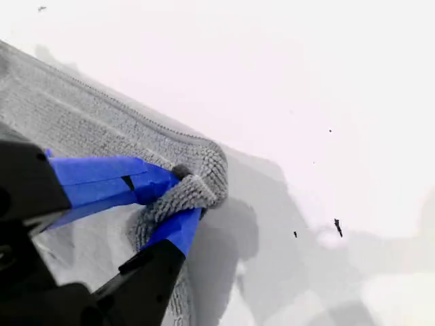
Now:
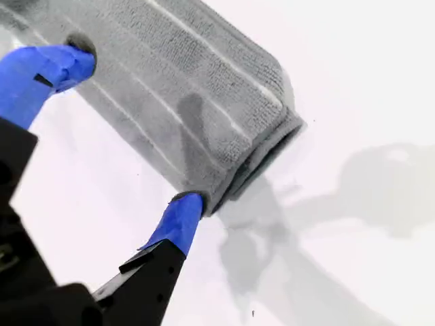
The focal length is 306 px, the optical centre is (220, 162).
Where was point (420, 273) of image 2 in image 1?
out of view
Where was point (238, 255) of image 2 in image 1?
out of view
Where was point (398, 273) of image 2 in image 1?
out of view
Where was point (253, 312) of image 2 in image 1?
out of view
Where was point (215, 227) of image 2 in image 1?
out of view
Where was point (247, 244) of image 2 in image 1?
out of view
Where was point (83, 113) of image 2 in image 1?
out of view
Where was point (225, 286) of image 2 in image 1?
out of view
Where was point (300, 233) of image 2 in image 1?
out of view
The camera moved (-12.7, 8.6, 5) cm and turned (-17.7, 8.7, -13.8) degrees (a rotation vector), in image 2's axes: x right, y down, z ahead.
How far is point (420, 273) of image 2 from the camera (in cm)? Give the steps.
Same point in image 1: out of view, so can't triangulate
Depth ~ 15.6 cm
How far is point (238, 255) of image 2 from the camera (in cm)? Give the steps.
Same point in image 1: out of view, so can't triangulate
Depth ~ 21.0 cm
